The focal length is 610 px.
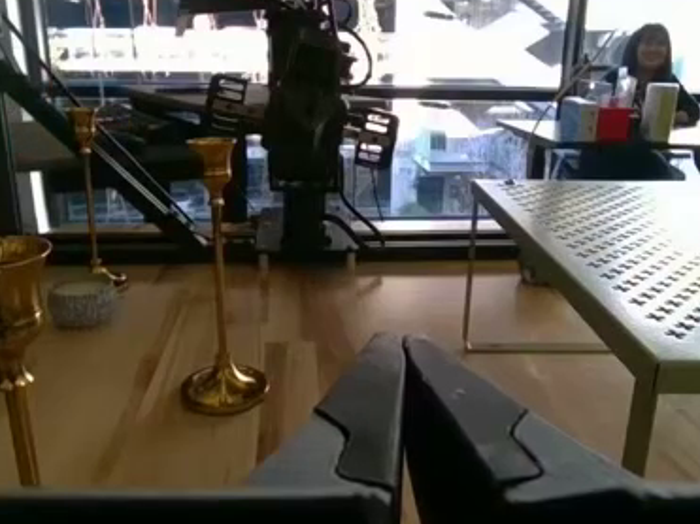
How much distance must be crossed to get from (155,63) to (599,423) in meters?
3.210

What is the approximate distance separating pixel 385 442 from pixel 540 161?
2775mm

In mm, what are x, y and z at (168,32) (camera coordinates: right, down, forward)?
(-942, -1193, 3154)

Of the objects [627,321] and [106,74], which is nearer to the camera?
[627,321]

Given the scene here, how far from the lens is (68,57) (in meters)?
3.188

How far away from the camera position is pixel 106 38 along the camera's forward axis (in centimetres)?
316.9

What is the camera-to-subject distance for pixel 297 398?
18.45 inches

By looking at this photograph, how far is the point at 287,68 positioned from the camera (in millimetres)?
588

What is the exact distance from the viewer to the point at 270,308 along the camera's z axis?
2.082 ft

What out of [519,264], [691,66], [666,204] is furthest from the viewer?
[691,66]

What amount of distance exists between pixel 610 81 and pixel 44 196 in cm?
232.0

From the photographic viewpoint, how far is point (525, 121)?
3.131m

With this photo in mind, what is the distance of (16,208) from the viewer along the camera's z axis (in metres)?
0.721

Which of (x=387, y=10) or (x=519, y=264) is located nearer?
(x=519, y=264)

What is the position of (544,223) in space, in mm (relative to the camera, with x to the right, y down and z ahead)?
(123, -24, 386)

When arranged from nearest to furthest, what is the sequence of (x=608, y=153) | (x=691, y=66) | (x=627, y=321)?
(x=627, y=321) < (x=608, y=153) < (x=691, y=66)

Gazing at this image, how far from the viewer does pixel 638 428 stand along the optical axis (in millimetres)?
223

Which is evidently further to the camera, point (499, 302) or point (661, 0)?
point (661, 0)

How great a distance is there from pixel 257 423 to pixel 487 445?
0.392m

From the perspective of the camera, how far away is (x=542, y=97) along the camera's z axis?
340.9 cm

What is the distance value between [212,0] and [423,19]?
6.810 ft

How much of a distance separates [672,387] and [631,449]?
3.2 cm

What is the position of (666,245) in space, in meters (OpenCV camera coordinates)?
(0.178, -0.009, 0.341)
